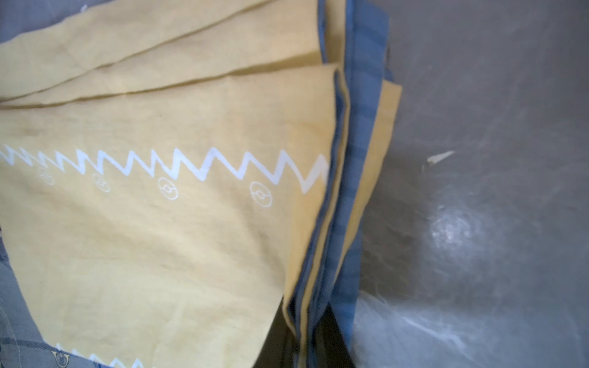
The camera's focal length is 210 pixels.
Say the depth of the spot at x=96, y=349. 145 mm
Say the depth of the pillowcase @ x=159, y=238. 109 mm
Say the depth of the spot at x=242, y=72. 76 mm
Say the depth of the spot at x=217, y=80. 79 mm
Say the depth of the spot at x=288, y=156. 80 mm
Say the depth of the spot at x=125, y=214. 113 mm
